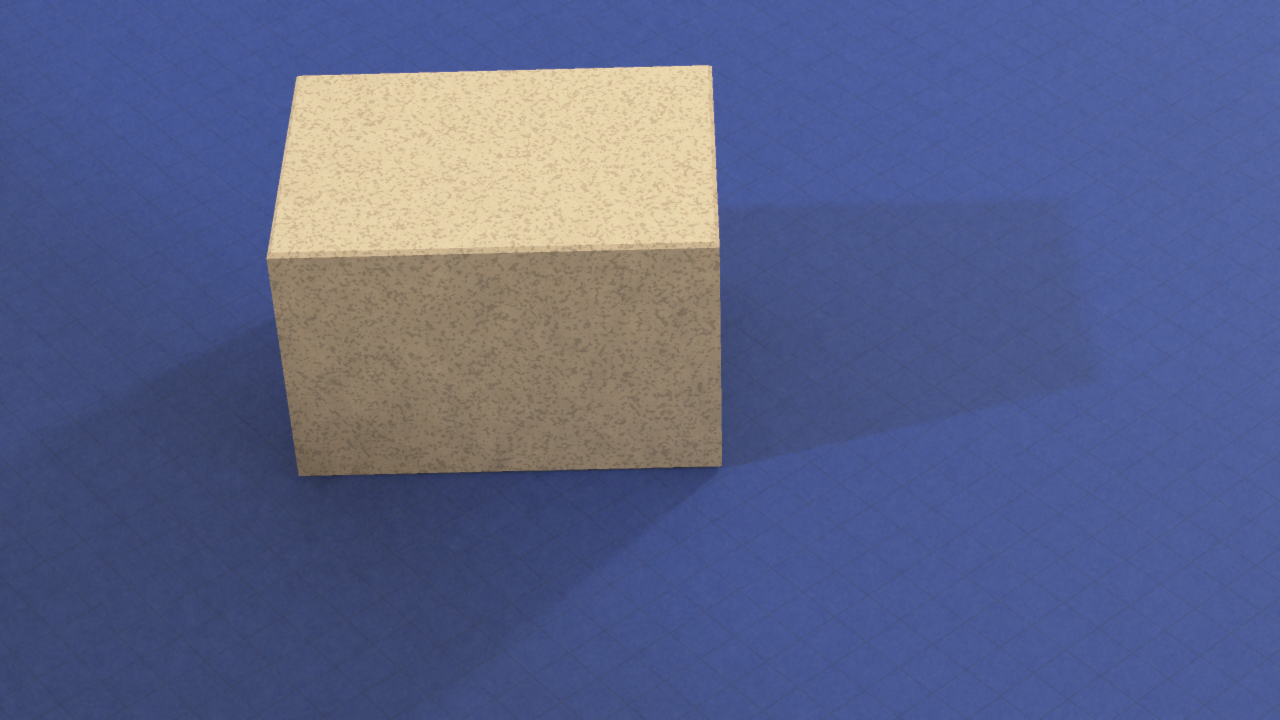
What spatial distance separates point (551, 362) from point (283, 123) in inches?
5.61

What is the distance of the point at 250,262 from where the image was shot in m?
0.59

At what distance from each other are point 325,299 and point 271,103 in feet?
0.47

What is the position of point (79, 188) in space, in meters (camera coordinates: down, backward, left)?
(-0.039, -0.612, 0.127)

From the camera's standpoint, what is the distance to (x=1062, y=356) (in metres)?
0.56

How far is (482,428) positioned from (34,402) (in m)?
0.10

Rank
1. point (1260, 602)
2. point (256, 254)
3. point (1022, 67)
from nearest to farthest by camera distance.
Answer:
point (1260, 602)
point (256, 254)
point (1022, 67)

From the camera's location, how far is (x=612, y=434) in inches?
20.80

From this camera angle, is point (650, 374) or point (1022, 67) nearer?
point (650, 374)

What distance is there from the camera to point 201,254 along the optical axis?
1.944ft

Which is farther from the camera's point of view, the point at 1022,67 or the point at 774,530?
the point at 1022,67

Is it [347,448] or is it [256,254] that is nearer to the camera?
[347,448]

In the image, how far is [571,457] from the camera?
0.53 metres

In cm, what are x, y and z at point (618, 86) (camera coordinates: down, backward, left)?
(-5.4, -53.8, 0.4)

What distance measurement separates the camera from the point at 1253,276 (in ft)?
1.89

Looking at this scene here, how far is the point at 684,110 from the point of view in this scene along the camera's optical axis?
1.743 feet

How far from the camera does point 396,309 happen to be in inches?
20.00

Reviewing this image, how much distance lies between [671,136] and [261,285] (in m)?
0.11

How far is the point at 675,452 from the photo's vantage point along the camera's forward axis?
1.744ft

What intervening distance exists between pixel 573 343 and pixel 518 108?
52 millimetres

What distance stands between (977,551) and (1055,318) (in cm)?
7.3

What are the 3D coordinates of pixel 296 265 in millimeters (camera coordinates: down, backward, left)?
(-18, -501, 64)

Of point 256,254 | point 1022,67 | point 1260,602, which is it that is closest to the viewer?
point 1260,602
